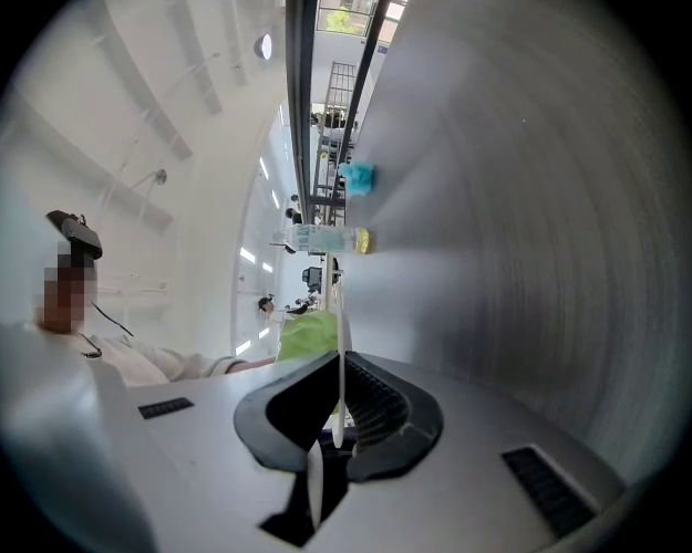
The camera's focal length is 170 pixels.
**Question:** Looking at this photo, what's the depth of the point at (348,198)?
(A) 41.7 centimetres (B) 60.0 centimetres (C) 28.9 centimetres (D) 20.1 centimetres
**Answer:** (B)

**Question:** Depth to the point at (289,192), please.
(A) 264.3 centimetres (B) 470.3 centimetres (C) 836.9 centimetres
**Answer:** (B)

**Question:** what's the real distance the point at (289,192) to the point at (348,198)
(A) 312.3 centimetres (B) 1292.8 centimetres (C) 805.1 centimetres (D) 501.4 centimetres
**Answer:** (D)

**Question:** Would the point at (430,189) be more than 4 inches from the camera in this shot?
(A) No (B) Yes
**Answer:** (B)

